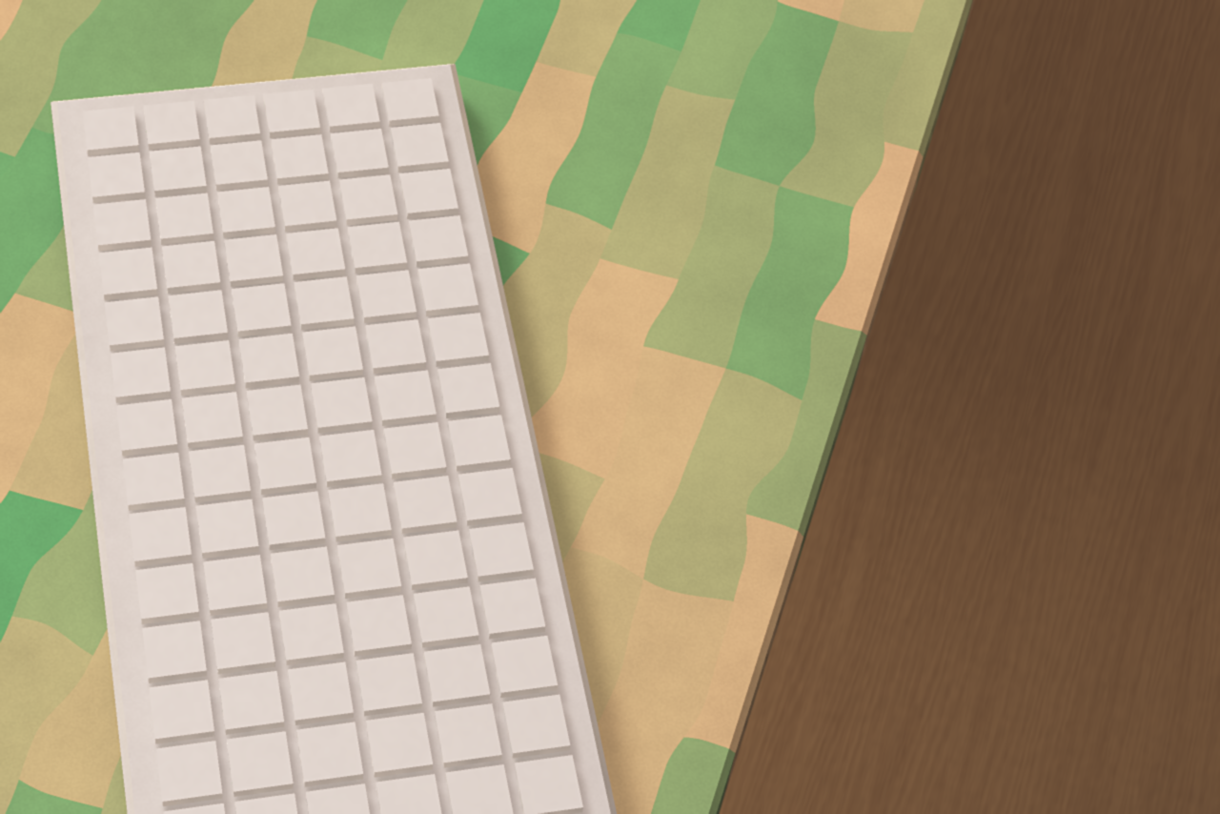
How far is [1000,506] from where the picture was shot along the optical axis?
1708 millimetres

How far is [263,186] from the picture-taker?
0.870 metres

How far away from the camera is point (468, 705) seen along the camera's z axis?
77.1cm

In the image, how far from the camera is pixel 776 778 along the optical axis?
1589mm

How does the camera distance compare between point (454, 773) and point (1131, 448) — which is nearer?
point (454, 773)

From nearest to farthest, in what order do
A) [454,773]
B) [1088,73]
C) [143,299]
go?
[454,773]
[143,299]
[1088,73]

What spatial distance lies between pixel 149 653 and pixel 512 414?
132 mm

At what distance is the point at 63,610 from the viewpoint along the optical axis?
79.4cm

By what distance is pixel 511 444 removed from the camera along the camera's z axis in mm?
821

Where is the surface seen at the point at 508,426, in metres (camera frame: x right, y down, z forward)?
(-0.030, 0.006, 0.825)

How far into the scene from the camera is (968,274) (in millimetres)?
1810

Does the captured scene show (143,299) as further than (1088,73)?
No

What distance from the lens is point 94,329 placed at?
2.735 feet

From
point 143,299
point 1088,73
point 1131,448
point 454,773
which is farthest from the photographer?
point 1088,73

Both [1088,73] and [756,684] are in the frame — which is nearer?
[756,684]

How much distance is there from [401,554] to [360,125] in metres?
0.159

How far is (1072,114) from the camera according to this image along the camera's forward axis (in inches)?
74.66

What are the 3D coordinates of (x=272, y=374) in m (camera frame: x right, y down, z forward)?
(-0.100, -0.010, 0.826)

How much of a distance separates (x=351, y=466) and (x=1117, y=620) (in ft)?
3.100

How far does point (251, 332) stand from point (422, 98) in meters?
0.106

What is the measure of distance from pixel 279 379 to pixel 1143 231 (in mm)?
1118

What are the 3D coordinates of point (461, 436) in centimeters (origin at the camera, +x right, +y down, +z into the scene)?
(-4.4, 0.9, 81.8)

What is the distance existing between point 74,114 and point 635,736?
0.273m
